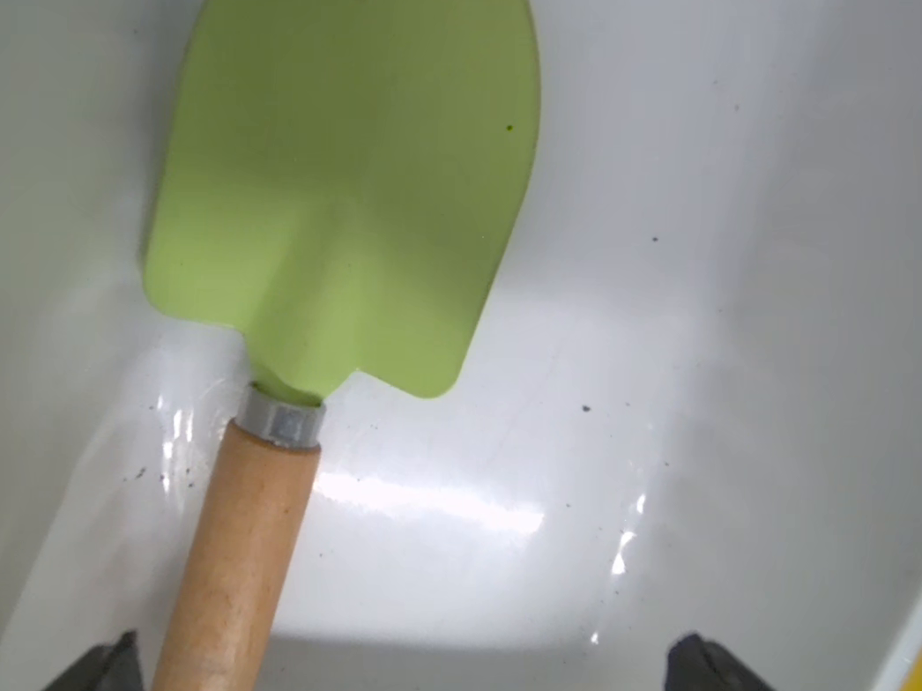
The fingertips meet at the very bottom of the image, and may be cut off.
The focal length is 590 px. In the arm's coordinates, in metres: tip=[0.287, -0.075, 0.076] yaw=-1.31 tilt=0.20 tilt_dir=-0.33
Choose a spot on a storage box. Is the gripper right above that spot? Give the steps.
Storage box: pixel (815, 204)
Going straight down, the gripper lands at: (362, 481)
Error right in the image: about 0.101 m
Error up in the image: about 0.066 m
Image right, in the arm's axes = (cos(yaw), sin(yaw)) = (cos(-1.31), sin(-1.31)) = (0.258, -0.966)
Image up, in the arm's axes = (-sin(yaw), cos(yaw)) = (0.966, 0.258)
Move = error right * image right + error up * image up = 0.101 * (0.258, -0.966) + 0.066 * (0.966, 0.258) = (0.090, -0.081) m
Goal = tip + move = (0.287, -0.075) + (0.090, -0.081) = (0.377, -0.156) m
Length of the move = sqrt(0.090^2 + (-0.081)^2) = 0.121 m
Lined up (within 0.02 m)? 0.121 >= 0.02, so no
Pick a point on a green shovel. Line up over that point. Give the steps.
Green shovel: pixel (348, 138)
Going straight down, the gripper lands at: (362, 481)
Error right in the image: about -0.003 m
Error up in the image: about 0.079 m
Image right, in the arm's axes = (cos(yaw), sin(yaw)) = (cos(-1.31), sin(-1.31)) = (0.258, -0.966)
Image up, in the arm's axes = (-sin(yaw), cos(yaw)) = (0.966, 0.258)
Move = error right * image right + error up * image up = -0.003 * (0.258, -0.966) + 0.079 * (0.966, 0.258) = (0.076, 0.023) m
Goal = tip + move = (0.287, -0.075) + (0.076, 0.023) = (0.363, -0.052) m
Length of the move = sqrt(0.076^2 + 0.023^2) = 0.079 m
Lined up already (within 0.02 m)? 0.079 >= 0.02, so no
